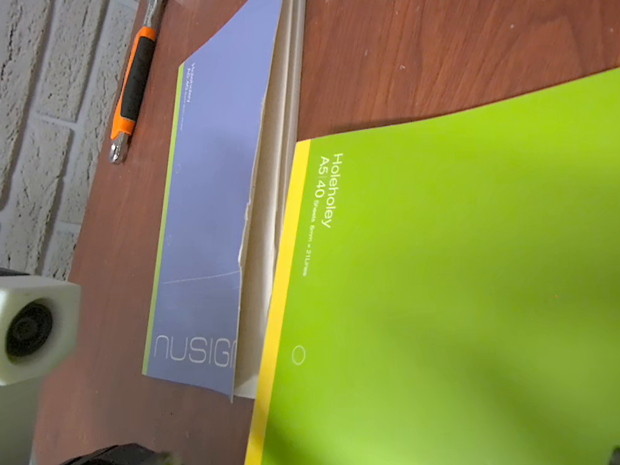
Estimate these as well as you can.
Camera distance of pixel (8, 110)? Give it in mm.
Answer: about 538 mm
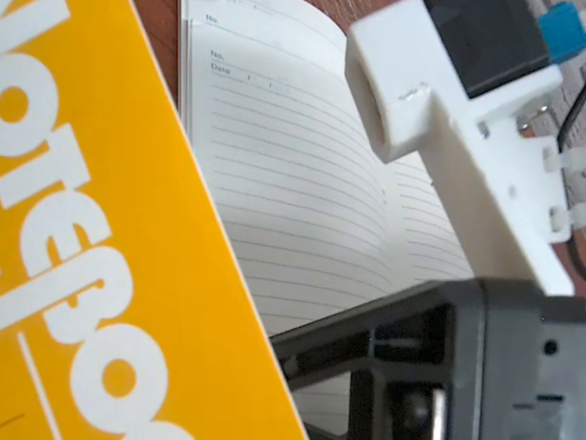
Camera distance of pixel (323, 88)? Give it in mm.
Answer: about 359 mm
